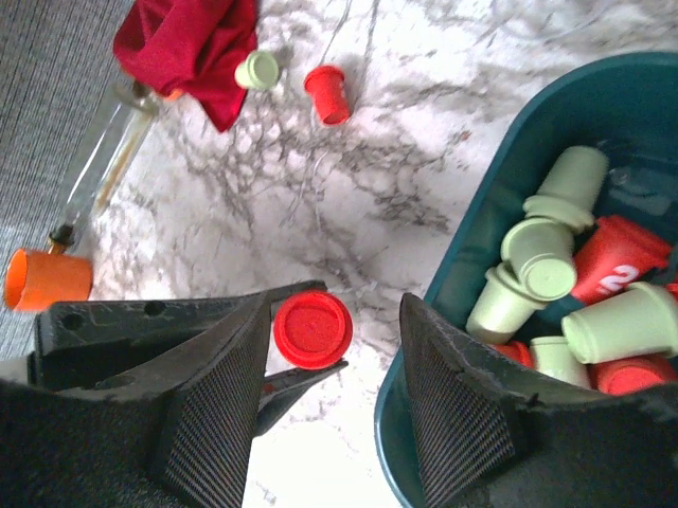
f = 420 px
[request] If you covered the half of the photo that doesn't show the part of the teal basket near column 616, row 105, which half would stay visible, right or left?
1) right
2) left
[reply] 1)
[request] Which side of the photo is the teal basket near column 616, row 105 not on, left or right?
1) left
2) right
[reply] 1)
